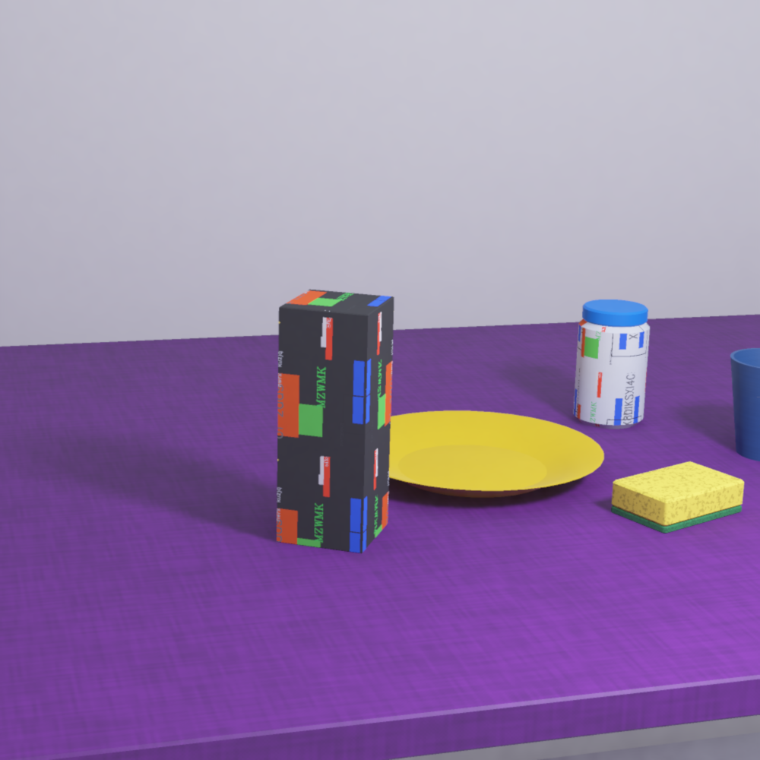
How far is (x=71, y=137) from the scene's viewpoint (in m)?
1.814

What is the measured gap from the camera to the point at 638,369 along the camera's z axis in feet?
5.187

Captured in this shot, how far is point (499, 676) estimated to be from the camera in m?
1.043

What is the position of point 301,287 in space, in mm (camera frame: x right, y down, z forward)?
(-97, -113, 1939)

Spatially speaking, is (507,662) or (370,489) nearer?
(507,662)

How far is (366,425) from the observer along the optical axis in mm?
1224

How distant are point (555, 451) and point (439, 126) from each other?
0.596 metres

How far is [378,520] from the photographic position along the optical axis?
4.219 ft

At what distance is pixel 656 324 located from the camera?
6.746 feet

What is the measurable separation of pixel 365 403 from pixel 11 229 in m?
0.760

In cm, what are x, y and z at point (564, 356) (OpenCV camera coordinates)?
(22.0, -2.9, 188.0)

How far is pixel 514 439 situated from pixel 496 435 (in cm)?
1.9

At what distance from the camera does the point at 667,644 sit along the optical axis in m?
1.098

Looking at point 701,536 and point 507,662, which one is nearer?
point 507,662

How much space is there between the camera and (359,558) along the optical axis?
1.239 m

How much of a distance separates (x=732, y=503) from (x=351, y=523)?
34.3cm

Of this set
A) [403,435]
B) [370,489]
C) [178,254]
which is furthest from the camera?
[178,254]
